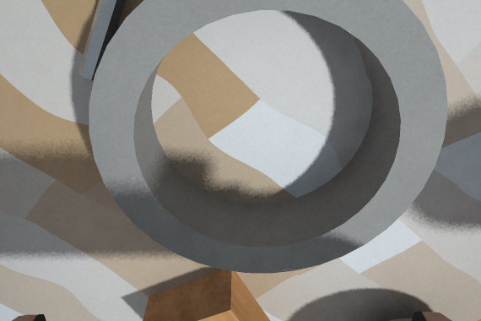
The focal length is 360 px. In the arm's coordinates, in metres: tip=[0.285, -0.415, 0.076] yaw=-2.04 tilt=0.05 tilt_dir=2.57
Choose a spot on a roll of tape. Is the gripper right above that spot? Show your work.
Roll of tape: pixel (315, 214)
Going straight down, the gripper lands at: (230, 260)
Gap right in the picture ≈ 0.030 m
Gap up in the picture ≈ 0.011 m
Picture right, in the arm's axes = (cos(yaw), sin(yaw)) = (cos(-2.04), sin(-2.04)) = (-0.452, -0.892)
Picture up, in the arm's axes = (-sin(yaw), cos(yaw)) = (0.892, -0.452)
Move = gap right · picture right + gap up · picture up = 0.030 · (-0.452, -0.892) + 0.011 · (0.892, -0.452) = (-0.004, -0.032) m
New position = tip + move = (0.285, -0.415) + (-0.004, -0.032) = (0.281, -0.447) m
Length of the move = √((-0.004)² + (-0.032)²) = 0.032 m
Lined up (within 0.02 m)? 0.032 ≥ 0.02, so no
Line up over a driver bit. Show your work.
Driver bit: pixel (110, 7)
Going straight down, the gripper lands at: (230, 260)
Gap right in the picture ≈ -0.033 m
Gap up in the picture ≈ 0.081 m
Picture right, in the arm's axes = (cos(yaw), sin(yaw)) = (cos(-2.04), sin(-2.04)) = (-0.452, -0.892)
Picture up, in the arm's axes = (-sin(yaw), cos(yaw)) = (0.892, -0.452)
Move = gap right · picture right + gap up · picture up = -0.033 · (-0.452, -0.892) + 0.081 · (0.892, -0.452) = (0.087, -0.007) m
New position = tip + move = (0.285, -0.415) + (0.087, -0.007) = (0.372, -0.422) m
Length of the move = √(0.087² + (-0.007)²) = 0.087 m
Lined up before moving (within 0.02 m)? 0.087 ≥ 0.02, so no
